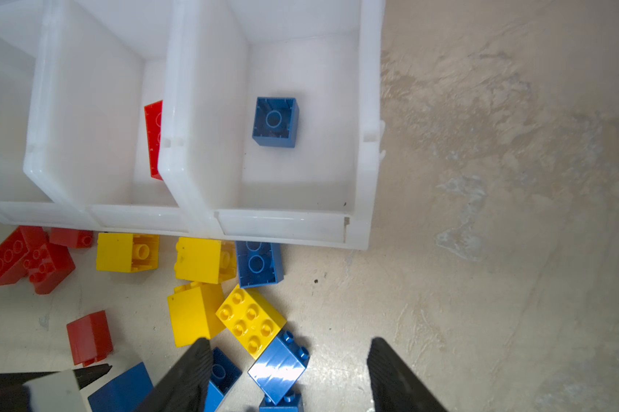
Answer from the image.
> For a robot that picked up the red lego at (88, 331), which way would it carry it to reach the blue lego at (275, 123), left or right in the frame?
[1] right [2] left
[1] right
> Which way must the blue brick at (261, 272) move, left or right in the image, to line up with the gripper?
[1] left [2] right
[2] right
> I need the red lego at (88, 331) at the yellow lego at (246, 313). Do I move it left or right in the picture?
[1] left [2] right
[2] right
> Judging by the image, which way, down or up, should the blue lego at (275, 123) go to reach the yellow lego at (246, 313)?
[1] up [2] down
[2] down
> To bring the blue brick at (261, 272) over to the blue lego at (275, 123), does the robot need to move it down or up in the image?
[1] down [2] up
[2] up
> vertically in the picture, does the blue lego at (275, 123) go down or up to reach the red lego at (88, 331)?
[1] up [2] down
[2] down
